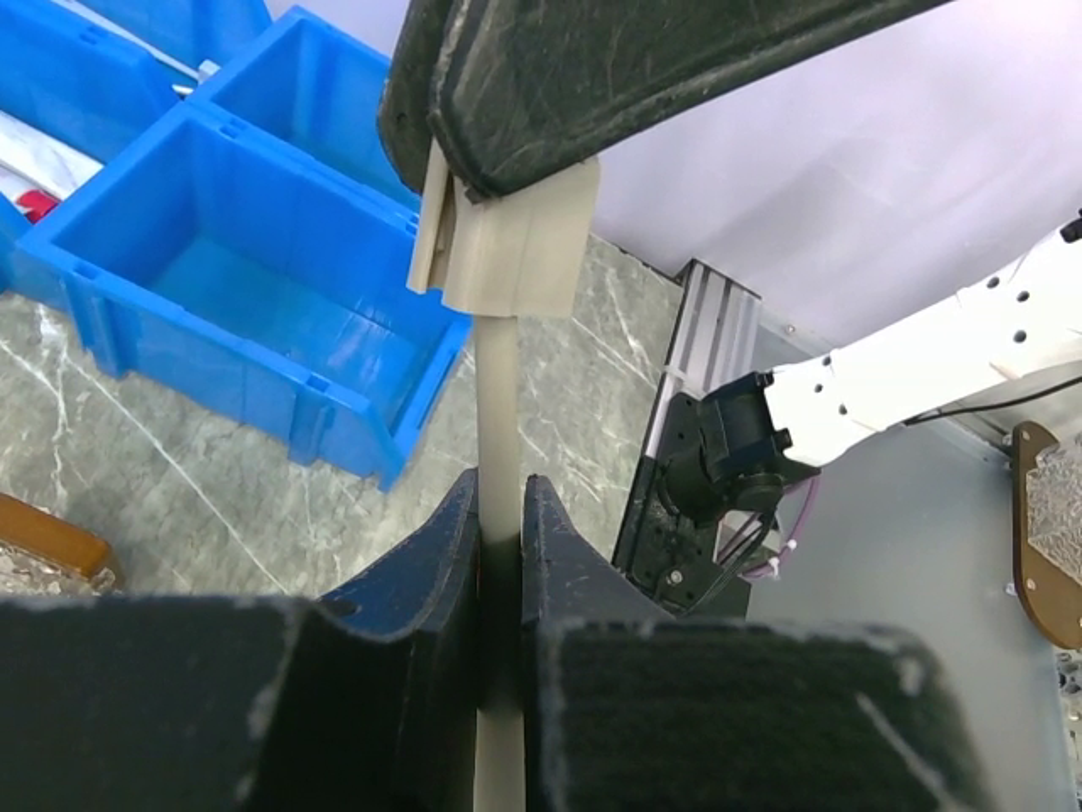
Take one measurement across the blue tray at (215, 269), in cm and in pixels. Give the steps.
Real size ~ 17.8 cm
Edges: (191, 395), (307, 158)
Size in pixels = sqrt((307 - 191)**2 + (395 - 158)**2) = 264 px
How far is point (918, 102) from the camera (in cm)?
55.7
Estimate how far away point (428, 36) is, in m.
0.08
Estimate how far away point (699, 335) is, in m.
0.69
